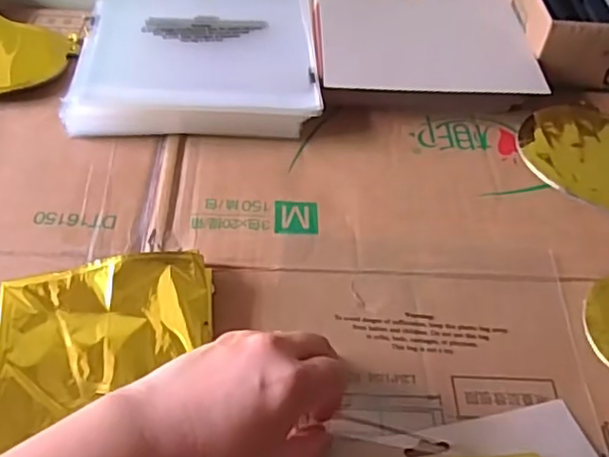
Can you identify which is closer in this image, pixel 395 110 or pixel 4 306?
pixel 4 306

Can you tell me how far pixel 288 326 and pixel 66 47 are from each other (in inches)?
15.25

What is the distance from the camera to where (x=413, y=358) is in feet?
1.378

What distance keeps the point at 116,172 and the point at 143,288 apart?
0.468 ft

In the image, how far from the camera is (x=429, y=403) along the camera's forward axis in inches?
15.89

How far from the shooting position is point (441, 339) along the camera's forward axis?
430 millimetres

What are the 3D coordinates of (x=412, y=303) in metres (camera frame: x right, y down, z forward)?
(0.075, 0.052, 0.445)

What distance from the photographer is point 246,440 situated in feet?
0.985

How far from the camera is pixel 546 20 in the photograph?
1.849 ft

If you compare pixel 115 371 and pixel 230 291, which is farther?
pixel 230 291

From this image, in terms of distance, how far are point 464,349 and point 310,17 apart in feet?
1.192

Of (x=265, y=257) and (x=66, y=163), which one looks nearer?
(x=265, y=257)

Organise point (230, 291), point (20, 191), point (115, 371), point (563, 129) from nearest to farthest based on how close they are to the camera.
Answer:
point (115, 371) → point (230, 291) → point (20, 191) → point (563, 129)

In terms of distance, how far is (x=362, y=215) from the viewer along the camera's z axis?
492mm

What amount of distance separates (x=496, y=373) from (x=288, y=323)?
0.139 meters

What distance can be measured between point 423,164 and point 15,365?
1.165 feet

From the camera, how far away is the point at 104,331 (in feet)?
1.301

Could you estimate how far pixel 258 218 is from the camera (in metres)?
0.482

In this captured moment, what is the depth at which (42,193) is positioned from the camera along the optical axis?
0.488 metres

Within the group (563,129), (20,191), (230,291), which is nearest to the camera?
(230,291)

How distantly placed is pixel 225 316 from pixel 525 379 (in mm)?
201

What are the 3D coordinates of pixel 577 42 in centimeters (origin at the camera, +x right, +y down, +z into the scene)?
(24.2, -16.7, 56.1)

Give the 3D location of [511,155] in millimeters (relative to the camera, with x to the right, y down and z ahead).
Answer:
(178, -64, 549)
